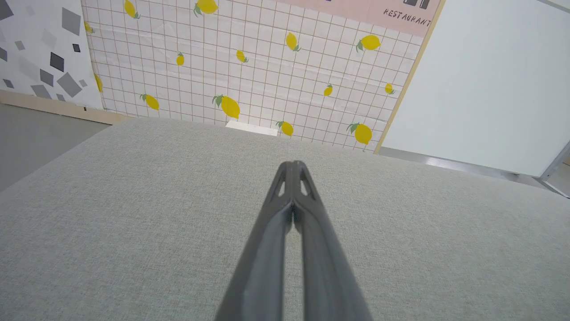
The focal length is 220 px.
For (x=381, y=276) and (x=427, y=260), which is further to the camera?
(x=427, y=260)

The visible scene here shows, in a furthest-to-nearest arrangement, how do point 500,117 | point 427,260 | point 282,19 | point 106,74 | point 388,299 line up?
point 500,117 > point 106,74 > point 282,19 > point 427,260 > point 388,299

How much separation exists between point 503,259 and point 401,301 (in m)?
0.179

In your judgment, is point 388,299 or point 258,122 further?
point 258,122

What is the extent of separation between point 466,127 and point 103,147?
1.441m

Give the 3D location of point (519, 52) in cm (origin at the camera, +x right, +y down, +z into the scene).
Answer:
(103.8, -43.9, 89.7)

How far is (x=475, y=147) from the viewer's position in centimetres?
114.5

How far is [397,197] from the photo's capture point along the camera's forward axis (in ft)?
1.086

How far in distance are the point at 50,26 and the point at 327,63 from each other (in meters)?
1.087

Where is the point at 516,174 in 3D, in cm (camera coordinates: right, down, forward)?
(139.6, 13.6, 124.4)

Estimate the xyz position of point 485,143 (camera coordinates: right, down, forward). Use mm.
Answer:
(1078, -47, 1131)

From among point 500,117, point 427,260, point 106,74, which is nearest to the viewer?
point 427,260

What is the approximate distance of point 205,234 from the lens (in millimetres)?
226

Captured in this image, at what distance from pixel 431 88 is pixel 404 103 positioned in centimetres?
13.0

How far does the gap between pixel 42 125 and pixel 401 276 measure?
1429 mm

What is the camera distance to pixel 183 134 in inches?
15.68

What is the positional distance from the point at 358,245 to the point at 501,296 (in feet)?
0.524

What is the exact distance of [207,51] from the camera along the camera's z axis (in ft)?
2.690

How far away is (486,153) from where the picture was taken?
1.158 metres

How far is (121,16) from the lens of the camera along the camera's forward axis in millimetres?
765

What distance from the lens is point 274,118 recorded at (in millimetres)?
947

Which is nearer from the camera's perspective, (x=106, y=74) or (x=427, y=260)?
(x=427, y=260)

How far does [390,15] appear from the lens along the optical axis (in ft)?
2.421
